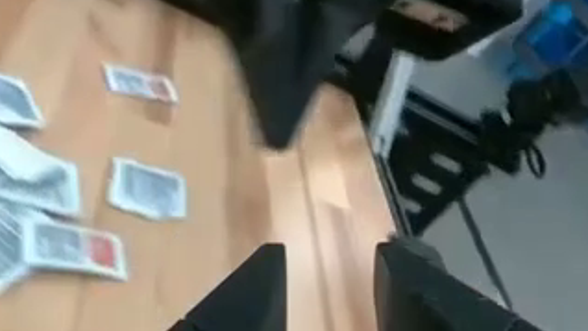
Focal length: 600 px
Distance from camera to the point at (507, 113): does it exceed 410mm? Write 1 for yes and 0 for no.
1
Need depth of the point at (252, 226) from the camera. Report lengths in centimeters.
44.4cm
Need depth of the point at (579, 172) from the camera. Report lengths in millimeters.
4044mm
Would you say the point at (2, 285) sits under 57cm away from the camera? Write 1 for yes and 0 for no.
1
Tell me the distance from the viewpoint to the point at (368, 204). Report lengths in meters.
0.566m
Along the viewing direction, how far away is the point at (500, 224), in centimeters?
277.1cm
